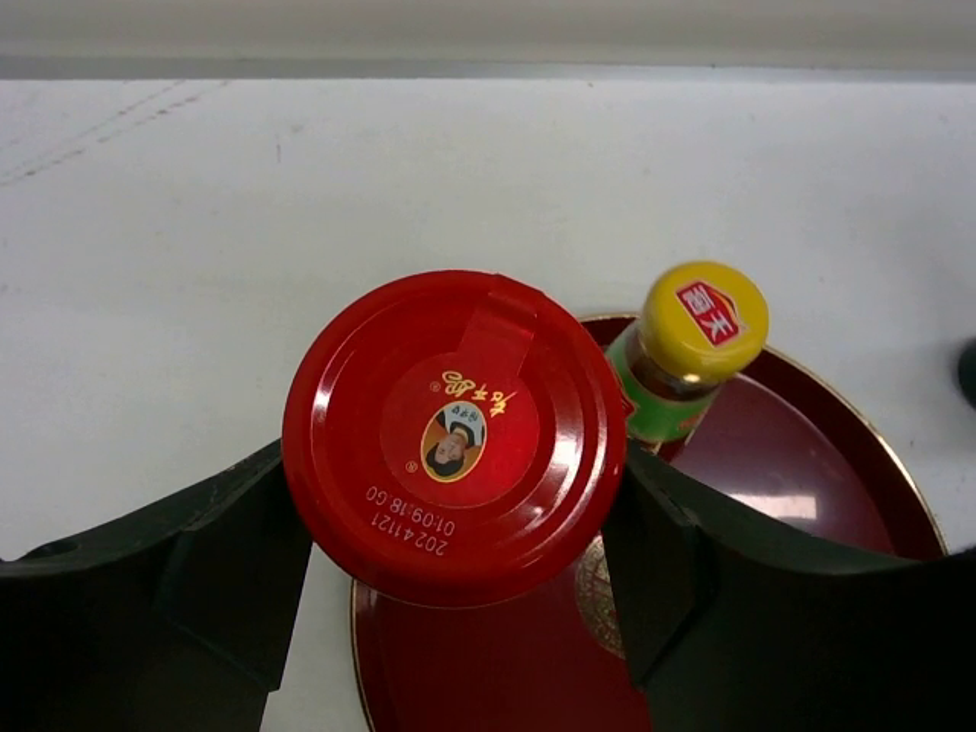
<question>is the red-lidded jar at pixel column 455, row 433 thinner than 4 cm across
Return JSON.</question>
<answer>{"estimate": false}</answer>
<question>Tell me the distance from the camera to the red tray. Answer in cm. Return JSON.</question>
<answer>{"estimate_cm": 30.3}</answer>
<question>what is distance of the gold emblem at pixel column 595, row 595 to the camera
Answer in cm. Return JSON.</question>
<answer>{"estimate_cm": 31.2}</answer>
<question>If I'm looking through this camera, how far away is the red-lidded jar at pixel column 455, row 433, in cm? Return JSON.</question>
<answer>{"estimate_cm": 11.2}</answer>
